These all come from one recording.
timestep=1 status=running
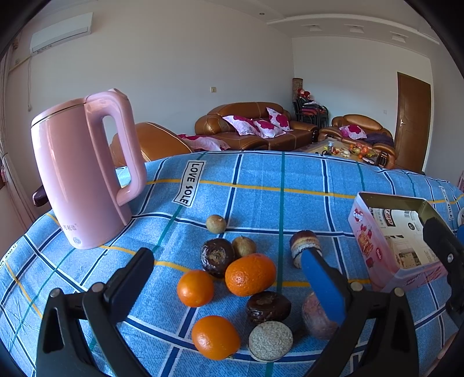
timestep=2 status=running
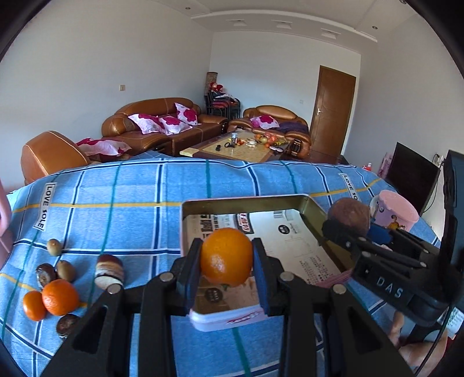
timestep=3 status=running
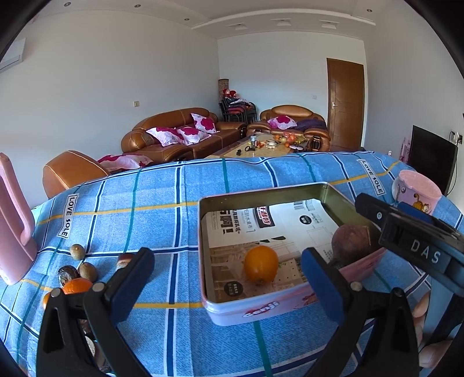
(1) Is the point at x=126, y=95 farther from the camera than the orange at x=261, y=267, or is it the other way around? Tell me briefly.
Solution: Looks like the point at x=126, y=95.
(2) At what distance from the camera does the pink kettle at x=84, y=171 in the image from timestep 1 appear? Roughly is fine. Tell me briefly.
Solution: Somewhere near 178 mm.
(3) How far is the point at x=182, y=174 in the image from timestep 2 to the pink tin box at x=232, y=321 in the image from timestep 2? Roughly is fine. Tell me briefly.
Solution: roughly 225 mm
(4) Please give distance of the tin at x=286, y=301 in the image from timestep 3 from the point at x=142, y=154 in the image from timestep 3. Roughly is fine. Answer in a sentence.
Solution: My estimate is 2070 mm.
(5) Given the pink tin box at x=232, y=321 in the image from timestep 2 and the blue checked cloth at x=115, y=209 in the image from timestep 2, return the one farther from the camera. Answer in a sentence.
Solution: The blue checked cloth is more distant.
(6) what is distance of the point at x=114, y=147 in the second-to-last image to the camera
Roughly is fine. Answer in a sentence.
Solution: Its depth is about 1090 mm.
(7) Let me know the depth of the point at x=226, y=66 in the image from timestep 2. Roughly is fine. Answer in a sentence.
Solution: It's roughly 3444 mm from the lens.
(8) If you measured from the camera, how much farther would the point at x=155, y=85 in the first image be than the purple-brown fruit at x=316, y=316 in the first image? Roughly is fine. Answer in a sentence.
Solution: It's 1647 mm farther away.
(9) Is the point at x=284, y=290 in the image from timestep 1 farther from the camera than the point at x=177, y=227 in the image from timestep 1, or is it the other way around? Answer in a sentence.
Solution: The farther one is the point at x=177, y=227 in the image from timestep 1.
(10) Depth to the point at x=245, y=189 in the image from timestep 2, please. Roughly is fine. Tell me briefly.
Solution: 287 mm or so.
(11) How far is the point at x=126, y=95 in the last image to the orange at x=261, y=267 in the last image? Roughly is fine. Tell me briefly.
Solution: 2751 mm
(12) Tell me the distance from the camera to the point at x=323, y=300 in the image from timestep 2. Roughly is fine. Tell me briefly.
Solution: About 62 mm.
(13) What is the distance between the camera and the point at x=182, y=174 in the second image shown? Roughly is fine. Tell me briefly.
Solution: Approximately 280 mm.
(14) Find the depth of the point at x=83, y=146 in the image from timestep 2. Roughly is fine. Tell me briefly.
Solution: Somewhere near 927 mm.
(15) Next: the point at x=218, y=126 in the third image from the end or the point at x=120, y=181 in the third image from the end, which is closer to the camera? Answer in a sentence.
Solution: The closer one is the point at x=120, y=181 in the third image from the end.
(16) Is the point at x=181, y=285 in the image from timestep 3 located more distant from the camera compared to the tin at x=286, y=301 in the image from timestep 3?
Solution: yes
